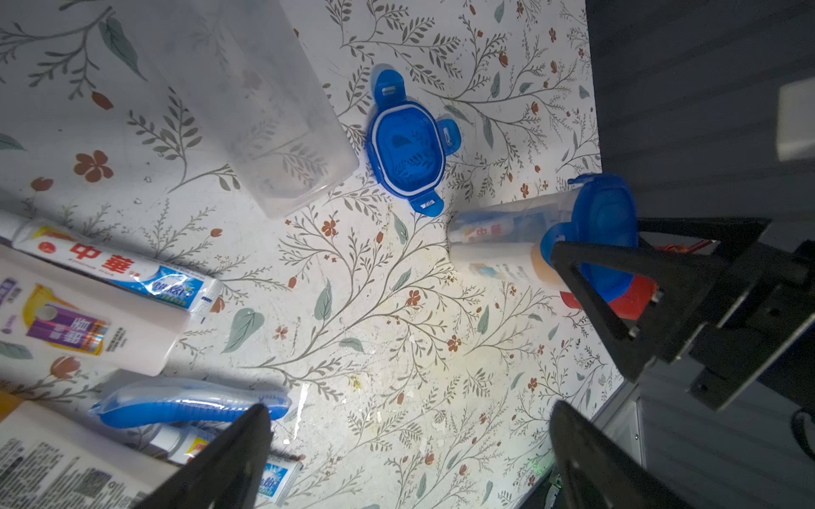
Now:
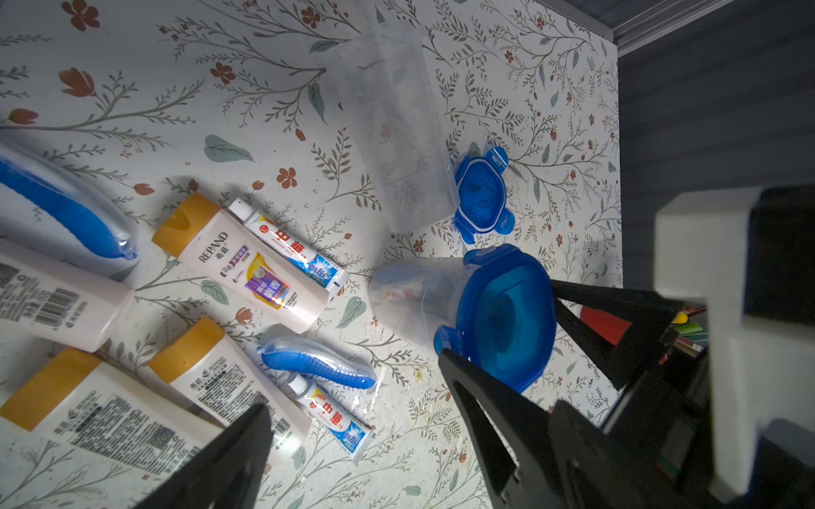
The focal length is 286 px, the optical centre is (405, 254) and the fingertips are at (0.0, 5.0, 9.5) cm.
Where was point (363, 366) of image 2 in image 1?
[272, 391]
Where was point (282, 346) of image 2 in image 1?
[128, 397]
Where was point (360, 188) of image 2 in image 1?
[223, 165]
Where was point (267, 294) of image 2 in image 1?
[71, 339]
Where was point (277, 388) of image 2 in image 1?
[134, 451]
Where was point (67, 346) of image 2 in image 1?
out of view
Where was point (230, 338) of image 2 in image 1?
[37, 405]
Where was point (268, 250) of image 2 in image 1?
[66, 275]
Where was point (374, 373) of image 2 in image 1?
[288, 396]
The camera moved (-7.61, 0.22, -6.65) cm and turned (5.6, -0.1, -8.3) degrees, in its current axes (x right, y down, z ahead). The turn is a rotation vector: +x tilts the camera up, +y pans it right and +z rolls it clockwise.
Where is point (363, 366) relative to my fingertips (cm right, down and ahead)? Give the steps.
In image 1: (272, 391)
Lens distortion: small
Corrected for the turn = (272, 391) rotated by (-5.6, 0.1, 8.3) degrees = (245, 405)
Disparity in x = 245 - 363 = -118 px
Pixels from centre = 245 - 405 = -160 px
Depth = (focal length · move right - pixels from centre · move ahead) / disparity = (286 · (-7.61) - (-160) · (-6.65)) / (-118) = (-2176.46 - 1064) / (-118) = -3240.46 / (-118) = 27.5 cm
Right of the camera ≈ -4.0 cm
Down from the camera ≈ 10.1 cm
Offset = (right, down, depth) - fingertips = (-4.0, 10.1, 27.5) - (0.0, 5.0, 9.5) = (-4.0, 5.1, 18.0) cm
Between the fingers? no
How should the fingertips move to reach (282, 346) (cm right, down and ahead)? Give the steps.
In image 1: (128, 397)
Lens distortion: small
Corrected for the turn = (128, 397) rotated by (-5.6, 0.1, 8.3) degrees = (95, 389)
Disparity in x = 95 - 282 = -187 px
Pixels from centre = 95 - 405 = -310 px
Depth = (focal length · move right - pixels from centre · move ahead) / disparity = (286 · (-7.61) - (-310) · (-6.65)) / (-187) = (-2176.46 - 2061.5) / (-187) = -4237.96 / (-187) = 22.7 cm
Right of the camera ≈ -9.8 cm
Down from the camera ≈ 6.8 cm
Offset = (right, down, depth) - fingertips = (-9.8, 6.8, 22.7) - (0.0, 5.0, 9.5) = (-9.8, 1.8, 13.2) cm
Between the fingers? no
